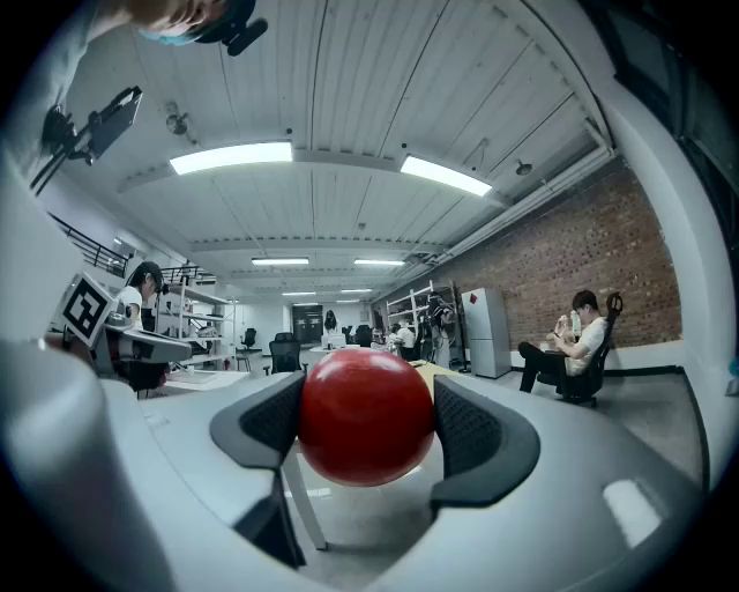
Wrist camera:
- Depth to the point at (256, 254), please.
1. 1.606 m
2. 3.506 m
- 2
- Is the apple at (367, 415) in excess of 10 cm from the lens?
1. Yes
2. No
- 2
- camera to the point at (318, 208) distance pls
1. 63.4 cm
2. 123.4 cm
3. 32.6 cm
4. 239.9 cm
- 4
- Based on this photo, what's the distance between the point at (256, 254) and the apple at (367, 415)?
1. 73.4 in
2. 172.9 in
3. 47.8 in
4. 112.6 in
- 2
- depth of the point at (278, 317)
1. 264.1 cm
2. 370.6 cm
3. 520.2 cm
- 3
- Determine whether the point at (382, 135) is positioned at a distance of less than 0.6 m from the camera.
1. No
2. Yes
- 1
